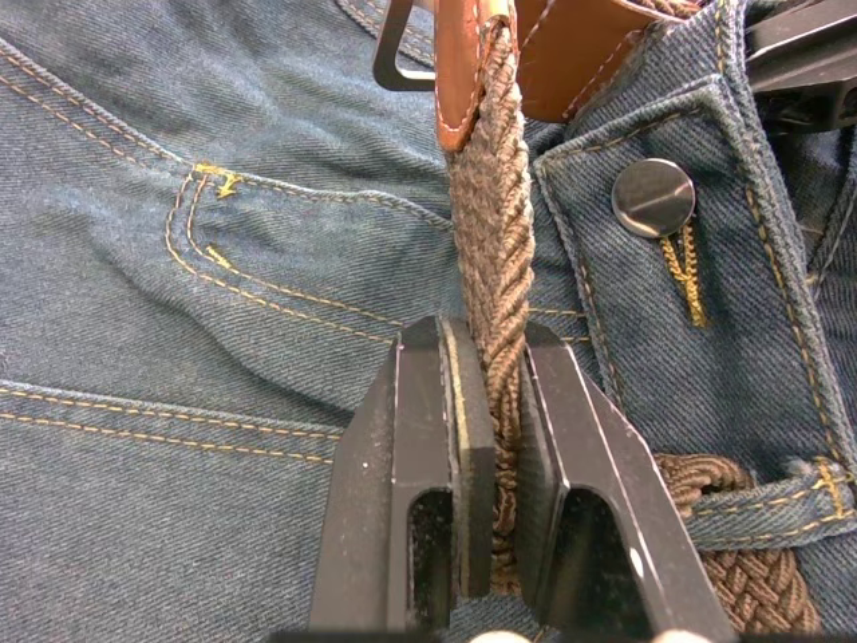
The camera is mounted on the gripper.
**If the metal button at (655, 196) and the braided belt at (488, 268) were accidentally swapped, on which side of the metal button at (655, 196) would the braided belt at (488, 268) then be, right or left?**
right

**If the arm reached for the image centre instead of the metal button at (655, 196), which way would it be off from the metal button at (655, 196), right or left?**
left

